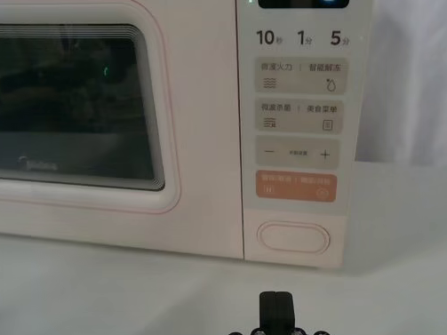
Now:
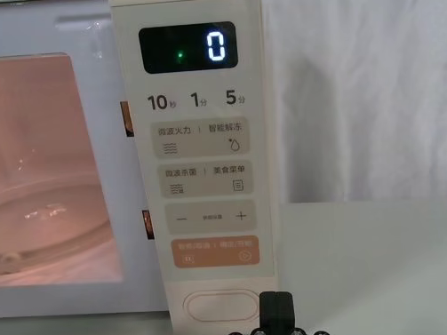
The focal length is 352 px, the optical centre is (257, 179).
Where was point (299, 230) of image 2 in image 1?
[359, 186]
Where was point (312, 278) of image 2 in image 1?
[370, 229]
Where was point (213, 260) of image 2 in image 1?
[292, 194]
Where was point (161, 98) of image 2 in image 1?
[269, 33]
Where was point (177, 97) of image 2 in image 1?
[284, 33]
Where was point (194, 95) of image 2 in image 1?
[300, 33]
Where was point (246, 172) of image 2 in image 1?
[338, 113]
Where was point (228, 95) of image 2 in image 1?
[334, 36]
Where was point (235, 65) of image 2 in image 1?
[345, 6]
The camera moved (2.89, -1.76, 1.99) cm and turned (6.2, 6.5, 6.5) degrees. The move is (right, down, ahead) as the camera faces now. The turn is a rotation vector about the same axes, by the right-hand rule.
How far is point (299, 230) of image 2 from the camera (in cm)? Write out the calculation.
In image 1: (359, 186)
Lens distortion: small
Without the rotation = (359, 186) rotated by (-6.2, -6.5, -6.5) degrees = (320, 214)
Disparity in x = 320 − 299 = 21 px
Pixels from centre = 320 − 257 = 63 px
Depth = (focal length × move right − pixels from centre × move ahead) ÷ disparity = (352 × 2.89 − 63 × 1.99) ÷ 21 = (1017.28 − 125.37) ÷ 21 = 891.91 ÷ 21 = 42.5 cm
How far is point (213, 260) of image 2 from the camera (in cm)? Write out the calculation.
In image 1: (292, 194)
Lens distortion: small
Without the rotation = (292, 194) rotated by (-6.2, -6.5, -6.5) degrees = (256, 230)
Disparity in x = 256 − 213 = 43 px
Pixels from centre = 256 − 257 = -1 px
Depth = (focal length × move right − pixels from centre × move ahead) ÷ disparity = (352 × 2.89 − (-1) × 1.99) ÷ 43 = (1017.28 − (-1.99)) ÷ 43 = 1019.27 ÷ 43 = 23.7 cm
